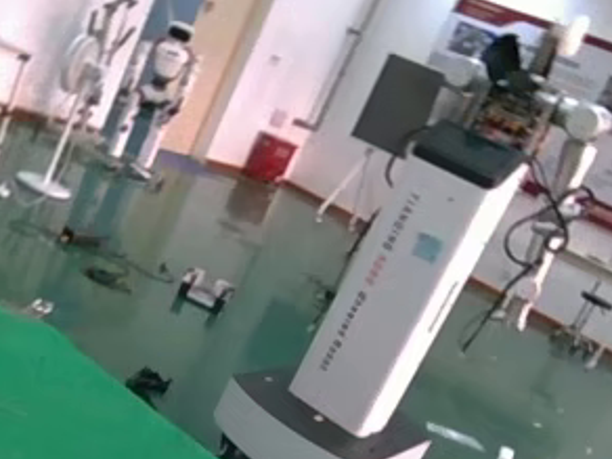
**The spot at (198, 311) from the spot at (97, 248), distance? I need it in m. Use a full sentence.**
The spot at (97, 248) lies at a distance from the spot at (198, 311) of about 0.65 m.

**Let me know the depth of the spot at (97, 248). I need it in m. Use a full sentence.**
The spot at (97, 248) appears at a camera distance of 4.11 m.

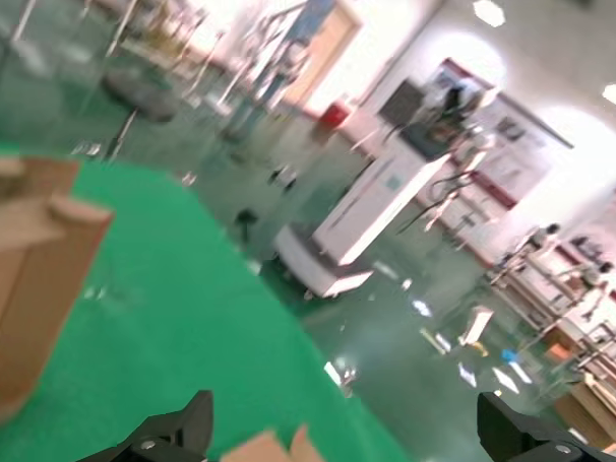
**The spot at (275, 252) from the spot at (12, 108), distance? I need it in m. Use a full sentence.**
The spot at (12, 108) lies at a distance from the spot at (275, 252) of about 1.70 m.

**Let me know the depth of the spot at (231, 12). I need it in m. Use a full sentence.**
The spot at (231, 12) appears at a camera distance of 5.56 m.

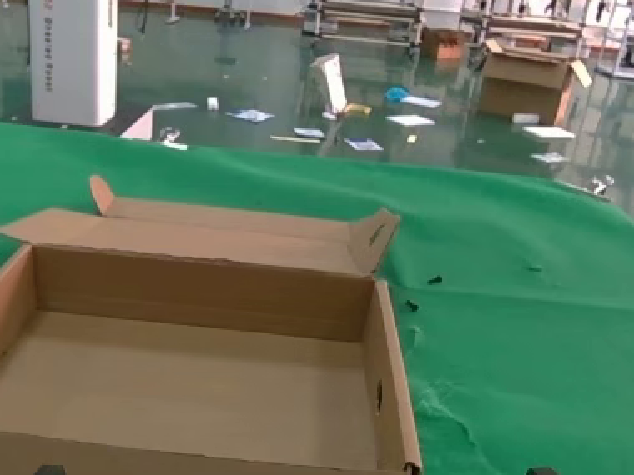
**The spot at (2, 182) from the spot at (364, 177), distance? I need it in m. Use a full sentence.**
The spot at (364, 177) lies at a distance from the spot at (2, 182) of about 0.41 m.

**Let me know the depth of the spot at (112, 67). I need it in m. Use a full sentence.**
The spot at (112, 67) appears at a camera distance of 2.47 m.

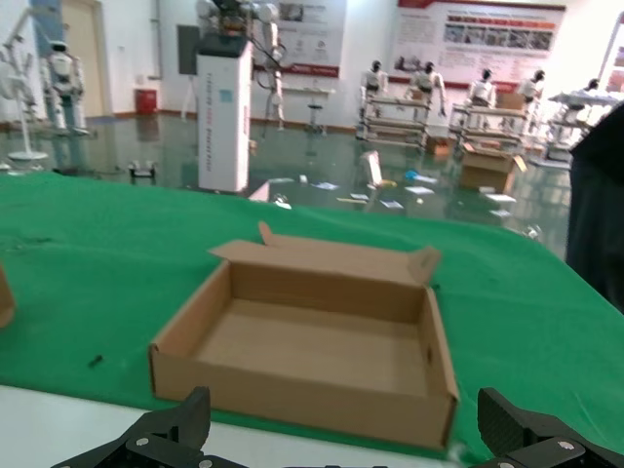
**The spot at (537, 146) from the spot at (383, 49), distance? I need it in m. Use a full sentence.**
The spot at (383, 49) lies at a distance from the spot at (537, 146) of about 3.05 m.

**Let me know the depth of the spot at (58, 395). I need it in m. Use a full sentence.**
The spot at (58, 395) appears at a camera distance of 0.32 m.

